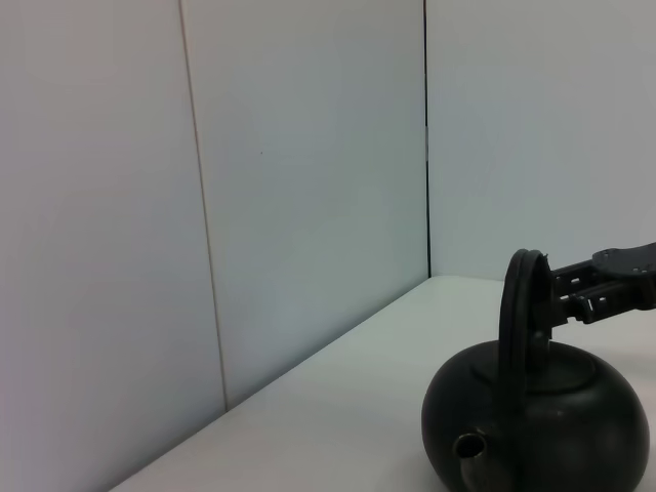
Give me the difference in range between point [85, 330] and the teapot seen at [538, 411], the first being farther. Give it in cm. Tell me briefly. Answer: Just about 8.3 centimetres.
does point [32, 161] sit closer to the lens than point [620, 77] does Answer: yes
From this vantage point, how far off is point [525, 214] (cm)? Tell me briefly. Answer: Estimated at 77.0 centimetres.
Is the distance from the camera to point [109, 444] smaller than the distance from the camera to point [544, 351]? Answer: no
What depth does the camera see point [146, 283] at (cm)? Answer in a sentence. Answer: I'd say 46.2 centimetres.
